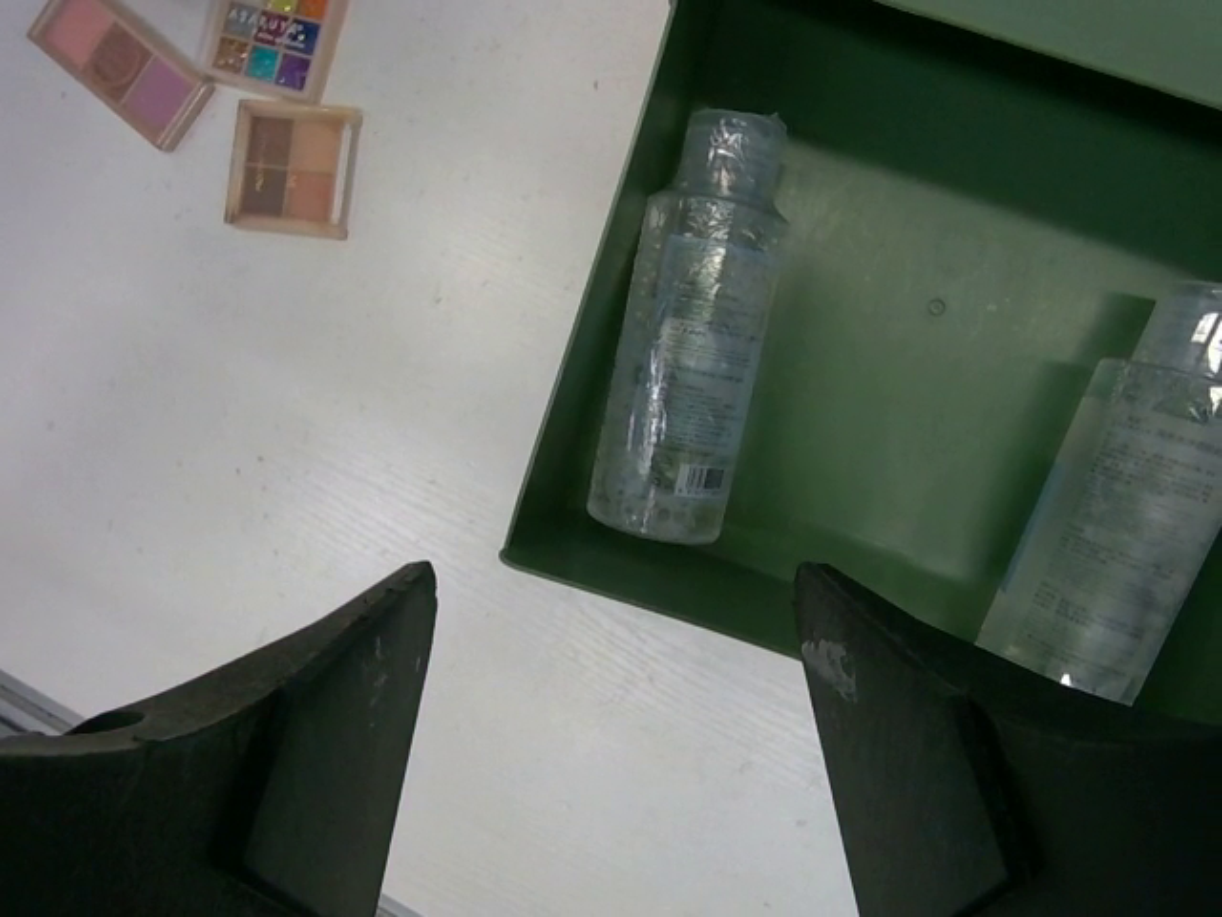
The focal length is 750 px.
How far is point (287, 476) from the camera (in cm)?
41.2
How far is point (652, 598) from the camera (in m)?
0.192
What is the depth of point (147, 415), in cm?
42.4
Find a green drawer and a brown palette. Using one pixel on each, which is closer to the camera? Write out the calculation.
Green drawer: pixel (995, 201), depth ≈ 21.8 cm
Brown palette: pixel (294, 151), depth ≈ 40.2 cm
Depths: 21.8 < 40.2
Answer: green drawer
